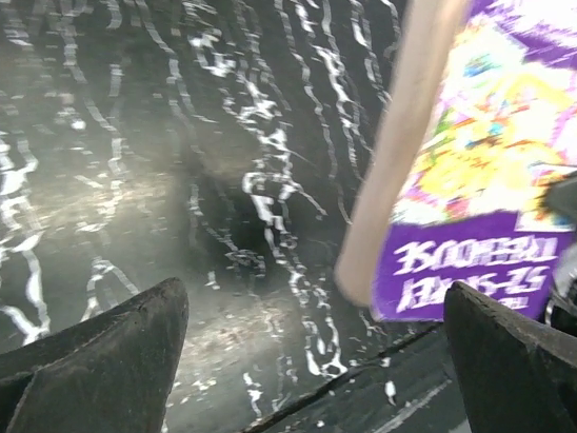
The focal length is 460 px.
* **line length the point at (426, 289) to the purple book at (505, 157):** 3.2 in.
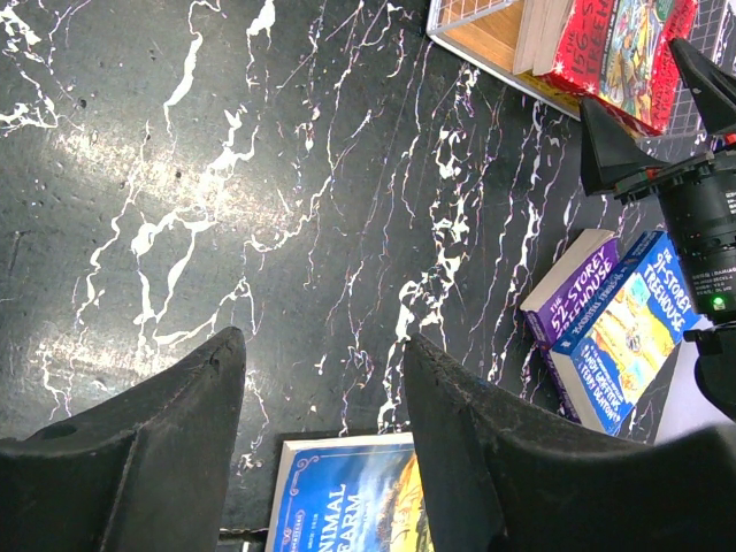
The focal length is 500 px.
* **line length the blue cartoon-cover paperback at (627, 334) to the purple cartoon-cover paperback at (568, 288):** 3.6 in.
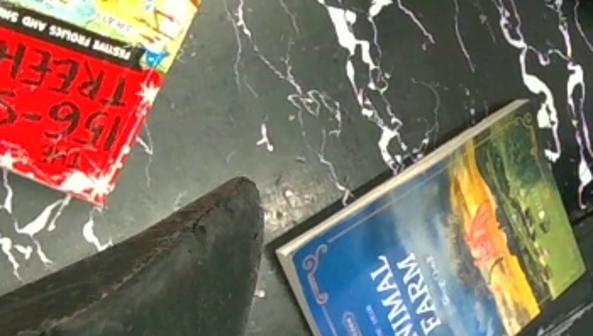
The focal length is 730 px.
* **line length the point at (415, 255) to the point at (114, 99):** 8.0 in.
